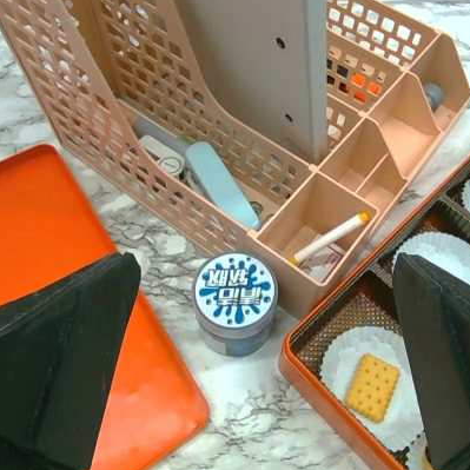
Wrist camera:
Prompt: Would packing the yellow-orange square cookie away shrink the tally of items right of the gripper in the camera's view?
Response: Yes.

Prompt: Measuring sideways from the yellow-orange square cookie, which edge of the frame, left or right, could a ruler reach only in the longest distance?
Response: Left.

